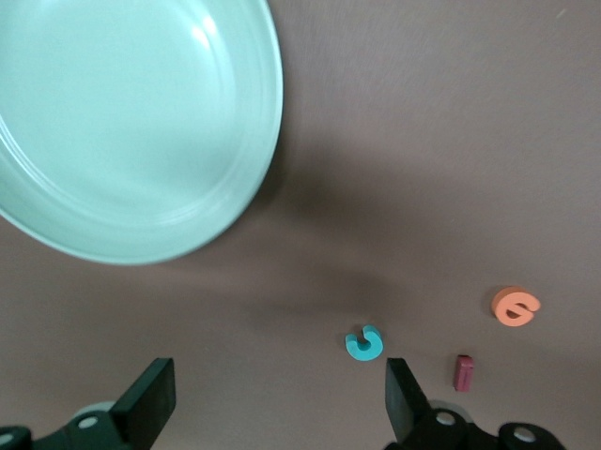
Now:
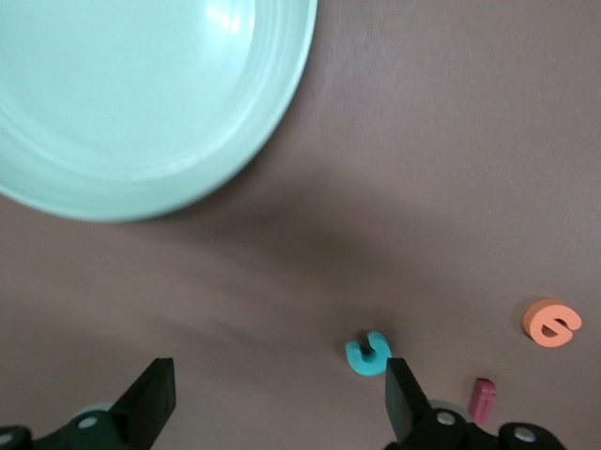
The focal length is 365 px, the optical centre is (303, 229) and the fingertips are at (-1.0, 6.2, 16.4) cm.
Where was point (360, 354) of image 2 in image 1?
[357, 344]
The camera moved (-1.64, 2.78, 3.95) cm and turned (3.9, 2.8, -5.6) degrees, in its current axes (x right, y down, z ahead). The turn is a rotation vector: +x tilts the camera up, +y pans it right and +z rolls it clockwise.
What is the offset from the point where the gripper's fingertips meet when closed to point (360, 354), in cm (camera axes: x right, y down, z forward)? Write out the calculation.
Same point in image 1: (357, 344)
Lens distortion: small
Without the rotation = (357, 344) rotated by (-3.9, -2.8, 5.6) degrees = (327, 375)
Shift in x = 327 - 360 = -33 px
Pixels from centre = 327 - 303 = 24 px
Depth = (focal length · move right - pixels from centre · move ahead) / shift = (365 · (-1.64) - 24 · 3.95) / (-33) = (-598.6 - 94.8) / (-33) = -693.4 / (-33) = 21.0 cm
Right of the camera = (x - centre x) · depth / focal length = (360 - 303) · 21.0 / 365 = 3.3 cm
Down from the camera = (y - centre y) · depth / focal length = (354 - 229) · 21.0 / 365 = 7.2 cm
Offset = (right, down, depth) - fingertips = (3.3, 7.2, 21.0) - (-1.0, 6.2, 16.4) = (4.3, 1.0, 4.6) cm
Between the fingers? no
